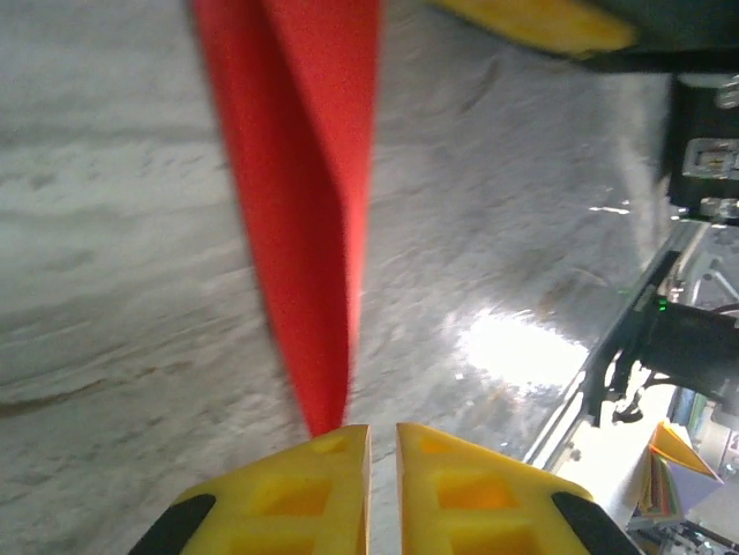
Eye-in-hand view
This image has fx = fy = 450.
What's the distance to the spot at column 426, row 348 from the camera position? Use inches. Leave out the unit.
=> 5.9
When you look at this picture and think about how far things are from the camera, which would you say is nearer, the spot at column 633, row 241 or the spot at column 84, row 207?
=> spot at column 84, row 207
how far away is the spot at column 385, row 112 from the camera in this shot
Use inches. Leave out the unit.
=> 4.3
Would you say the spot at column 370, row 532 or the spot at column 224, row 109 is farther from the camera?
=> spot at column 370, row 532
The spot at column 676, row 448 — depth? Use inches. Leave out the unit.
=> 26.1
